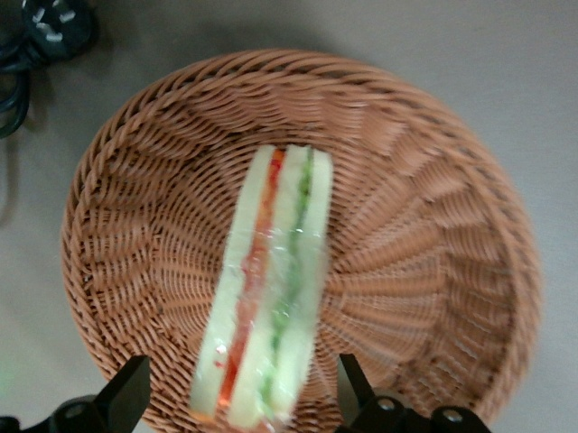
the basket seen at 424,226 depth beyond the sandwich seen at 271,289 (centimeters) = 4.4
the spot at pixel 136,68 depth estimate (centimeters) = 23.8
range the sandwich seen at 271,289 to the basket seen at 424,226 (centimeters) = 10.8
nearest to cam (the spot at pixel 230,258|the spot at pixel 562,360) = spot at pixel 230,258
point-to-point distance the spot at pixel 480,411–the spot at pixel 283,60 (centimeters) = 22.7
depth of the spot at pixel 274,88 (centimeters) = 18.0
